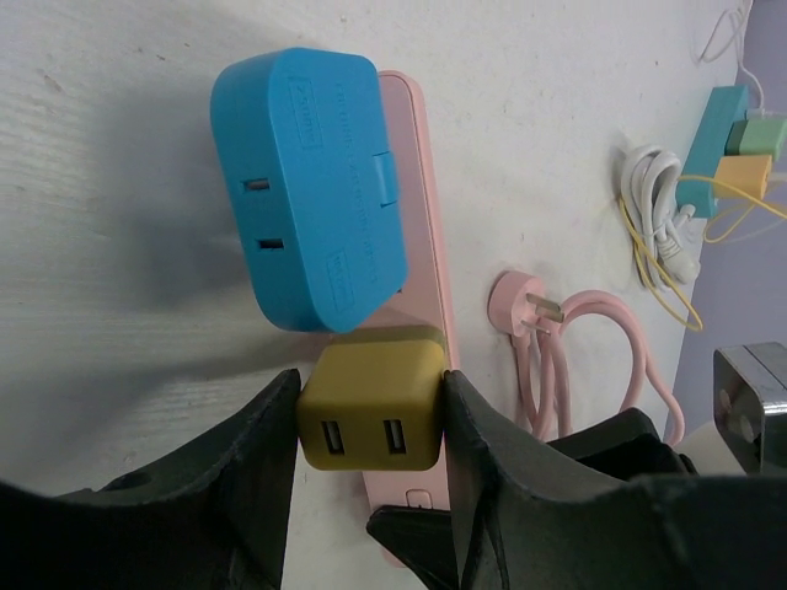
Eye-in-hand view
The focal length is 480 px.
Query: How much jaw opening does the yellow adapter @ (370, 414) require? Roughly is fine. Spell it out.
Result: four centimetres
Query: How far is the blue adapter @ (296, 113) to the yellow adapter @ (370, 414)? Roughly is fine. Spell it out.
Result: seven centimetres
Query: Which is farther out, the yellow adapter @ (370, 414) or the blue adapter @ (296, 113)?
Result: the yellow adapter
